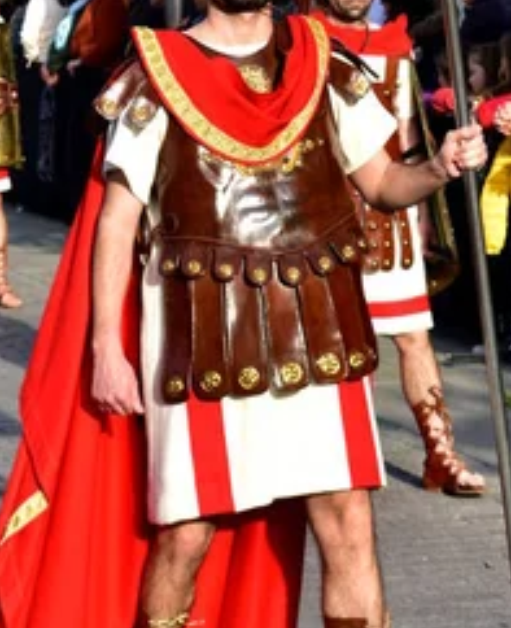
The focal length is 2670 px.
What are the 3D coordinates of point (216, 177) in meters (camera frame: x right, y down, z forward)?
(-0.08, -0.28, 5.45)

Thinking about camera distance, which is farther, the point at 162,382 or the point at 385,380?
the point at 385,380

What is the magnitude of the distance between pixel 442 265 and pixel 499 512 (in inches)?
41.2

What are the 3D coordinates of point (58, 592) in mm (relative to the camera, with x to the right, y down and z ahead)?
(-426, 602, 5812)

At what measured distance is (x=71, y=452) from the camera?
5.81 m

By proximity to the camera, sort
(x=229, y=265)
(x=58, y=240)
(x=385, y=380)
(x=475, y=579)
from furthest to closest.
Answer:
1. (x=58, y=240)
2. (x=385, y=380)
3. (x=475, y=579)
4. (x=229, y=265)

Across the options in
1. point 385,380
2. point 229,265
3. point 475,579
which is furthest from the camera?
point 385,380

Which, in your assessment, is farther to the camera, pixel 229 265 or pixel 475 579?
pixel 475 579

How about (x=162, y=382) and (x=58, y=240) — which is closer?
(x=162, y=382)

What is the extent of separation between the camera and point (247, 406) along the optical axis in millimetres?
5530

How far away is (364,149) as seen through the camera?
5.71 m

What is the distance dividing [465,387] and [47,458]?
556 cm

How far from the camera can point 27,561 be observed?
19.1 ft

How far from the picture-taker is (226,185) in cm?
545

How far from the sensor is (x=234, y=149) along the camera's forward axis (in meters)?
5.45

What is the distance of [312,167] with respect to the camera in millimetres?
5525

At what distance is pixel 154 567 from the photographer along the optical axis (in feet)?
18.7

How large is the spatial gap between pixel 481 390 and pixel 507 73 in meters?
1.52

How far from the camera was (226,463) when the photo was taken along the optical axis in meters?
5.55

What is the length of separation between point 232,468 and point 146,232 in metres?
0.53

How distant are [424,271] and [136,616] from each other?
3.53 m

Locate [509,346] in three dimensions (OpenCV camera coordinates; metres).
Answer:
(1.13, 0.14, 11.92)

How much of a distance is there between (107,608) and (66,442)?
38cm
